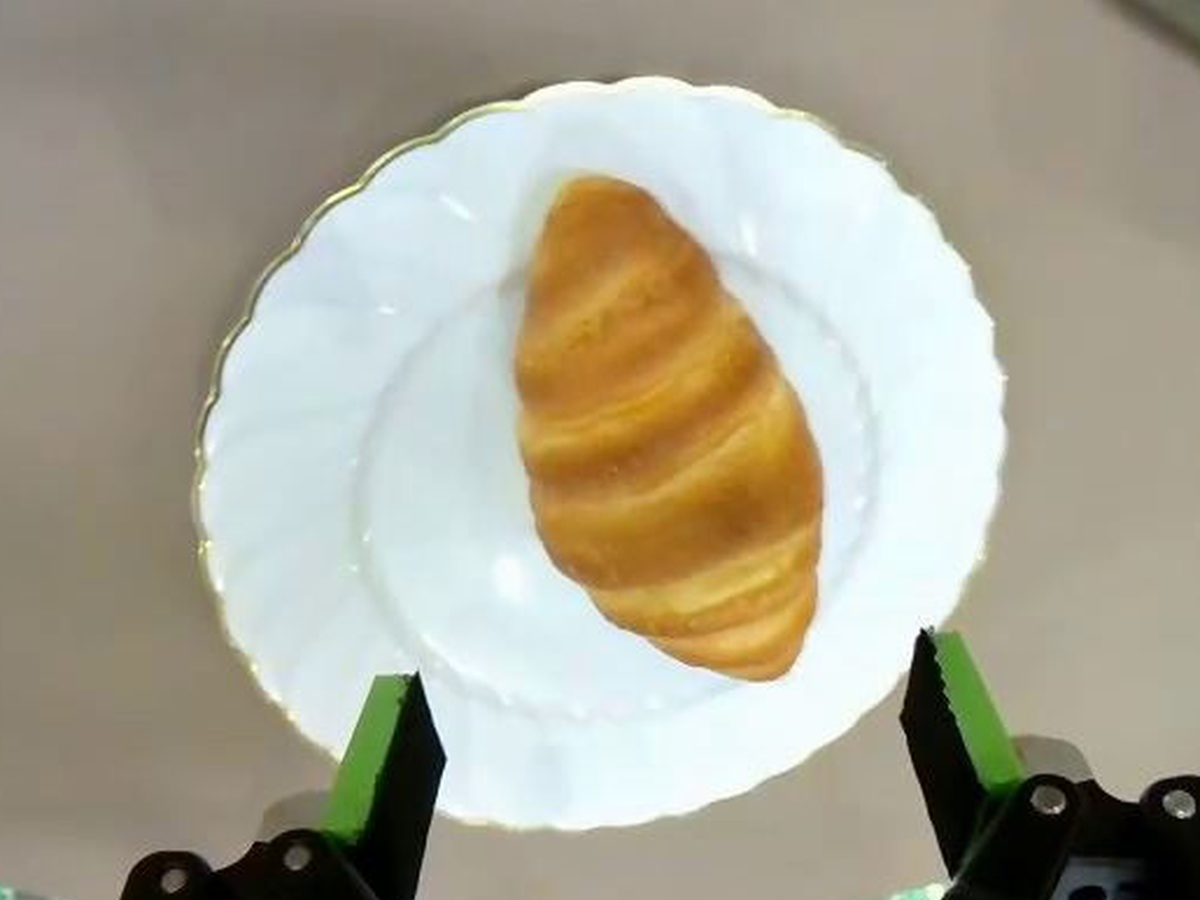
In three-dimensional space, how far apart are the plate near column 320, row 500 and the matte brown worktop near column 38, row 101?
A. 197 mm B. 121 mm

B

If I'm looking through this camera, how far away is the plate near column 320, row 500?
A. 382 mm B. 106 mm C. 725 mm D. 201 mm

D

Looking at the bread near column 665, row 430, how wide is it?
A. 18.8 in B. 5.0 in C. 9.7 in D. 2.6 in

D

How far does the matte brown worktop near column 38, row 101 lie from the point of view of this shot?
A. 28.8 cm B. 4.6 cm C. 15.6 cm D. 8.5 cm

C

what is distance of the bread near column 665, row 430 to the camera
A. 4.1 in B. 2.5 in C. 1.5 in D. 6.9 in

D

